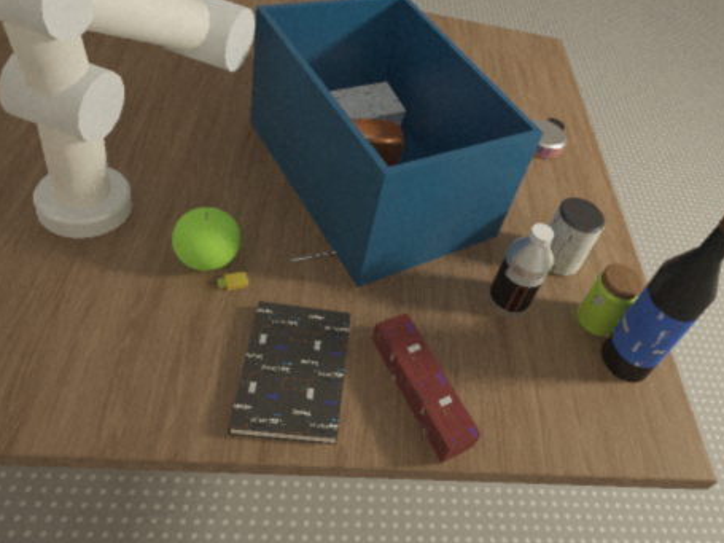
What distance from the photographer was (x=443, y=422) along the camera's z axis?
0.78 m

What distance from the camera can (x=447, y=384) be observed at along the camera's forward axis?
2.661 ft

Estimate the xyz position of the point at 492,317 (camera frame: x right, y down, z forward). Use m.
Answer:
(0.190, 0.067, 0.932)

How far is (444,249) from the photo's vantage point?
0.98 metres

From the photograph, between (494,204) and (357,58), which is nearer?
(494,204)

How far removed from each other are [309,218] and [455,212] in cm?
22.9

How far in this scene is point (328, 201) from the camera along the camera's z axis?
930mm

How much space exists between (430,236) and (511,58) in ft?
2.25

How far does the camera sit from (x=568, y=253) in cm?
96.0

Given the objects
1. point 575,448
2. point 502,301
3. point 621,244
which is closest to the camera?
point 575,448

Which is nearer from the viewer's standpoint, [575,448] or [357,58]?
[575,448]

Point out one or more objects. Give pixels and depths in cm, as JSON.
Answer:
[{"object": "book", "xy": [291, 375], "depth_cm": 81.6}, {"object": "box", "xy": [425, 387], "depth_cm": 80.4}, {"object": "bottle", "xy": [670, 303], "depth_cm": 76.8}, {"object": "can", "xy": [573, 234], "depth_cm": 93.0}]

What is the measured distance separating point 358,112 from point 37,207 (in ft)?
1.56

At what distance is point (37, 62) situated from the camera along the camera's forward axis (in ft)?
2.35

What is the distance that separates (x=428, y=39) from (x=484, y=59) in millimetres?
407

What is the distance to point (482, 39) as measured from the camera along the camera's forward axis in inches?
56.51

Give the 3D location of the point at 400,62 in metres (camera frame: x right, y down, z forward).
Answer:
(0.068, -0.365, 1.112)

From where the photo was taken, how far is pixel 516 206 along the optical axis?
1091 millimetres
